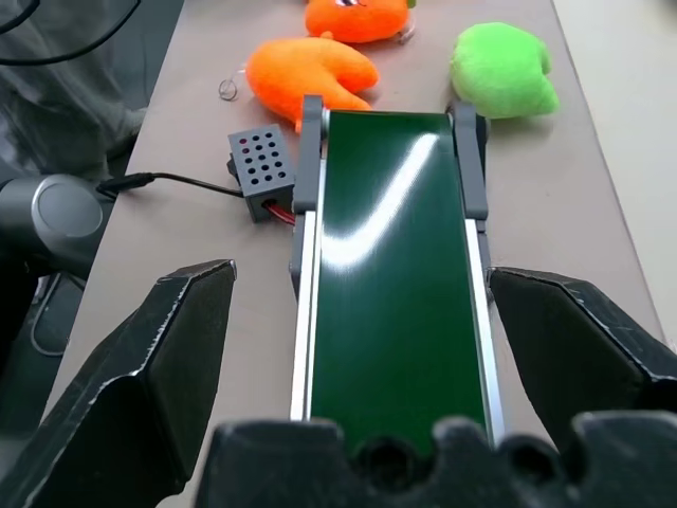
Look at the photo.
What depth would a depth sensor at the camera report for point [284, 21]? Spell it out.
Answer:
Forty-one centimetres
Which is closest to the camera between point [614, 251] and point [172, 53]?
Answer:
Point [614, 251]
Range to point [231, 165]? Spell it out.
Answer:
Thirty centimetres
